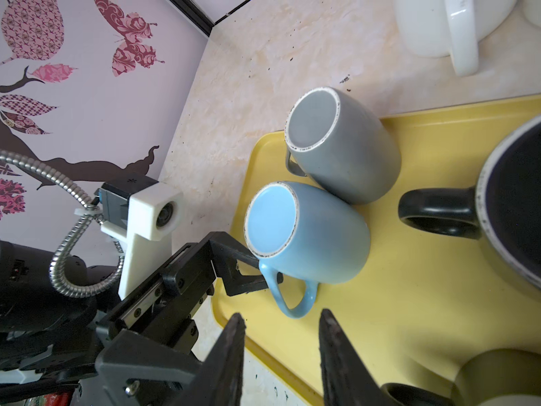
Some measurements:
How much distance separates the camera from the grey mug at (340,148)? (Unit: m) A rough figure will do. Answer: About 0.17 m.
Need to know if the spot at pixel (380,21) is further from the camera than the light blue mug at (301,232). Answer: Yes.
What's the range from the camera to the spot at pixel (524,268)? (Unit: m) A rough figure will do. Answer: About 0.09 m.
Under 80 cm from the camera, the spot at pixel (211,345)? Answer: Yes.
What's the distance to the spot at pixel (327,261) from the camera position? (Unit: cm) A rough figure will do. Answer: About 18 cm.
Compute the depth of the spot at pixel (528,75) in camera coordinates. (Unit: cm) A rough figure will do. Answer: About 17 cm.
